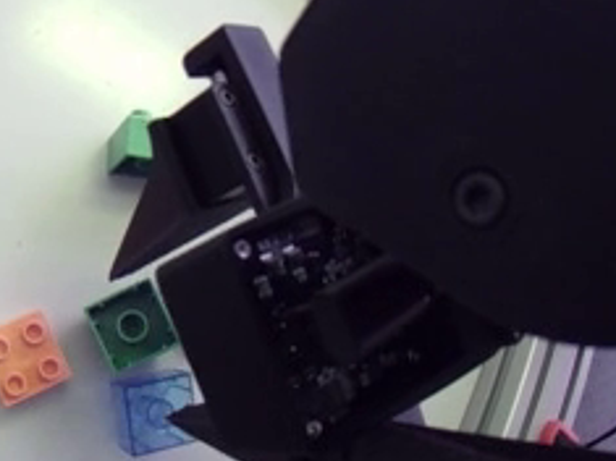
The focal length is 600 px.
Operator: From where this photo was taken, how far away is point (140,244)?
Robot: about 20.8 centimetres
Operator: Please identify which of point (95,237) and point (488,150) is nearest the camera.
Robot: point (488,150)
Operator: What is the distance between point (90,409) and point (488,150), measured point to point?
Robot: about 22.7 centimetres
Operator: Report the depth value at point (17,352).
Robot: about 21.2 centimetres
Operator: Let me check the distance from point (17,352) to point (538,428).
Robot: about 30.3 centimetres
Operator: In the actual world, point (140,244) is how far from point (95,237)?
Robot: about 5.9 centimetres
